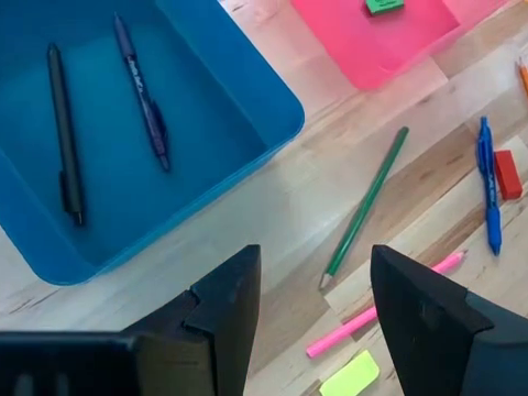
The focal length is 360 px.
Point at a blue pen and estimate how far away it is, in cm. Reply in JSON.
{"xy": [486, 157], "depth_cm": 35.7}
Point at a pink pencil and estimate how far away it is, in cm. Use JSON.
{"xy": [452, 262], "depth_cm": 32.0}
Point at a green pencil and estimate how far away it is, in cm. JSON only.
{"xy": [359, 218], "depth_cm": 30.8}
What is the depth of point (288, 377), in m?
0.264
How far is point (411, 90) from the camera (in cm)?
36.0
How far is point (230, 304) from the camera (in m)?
0.069
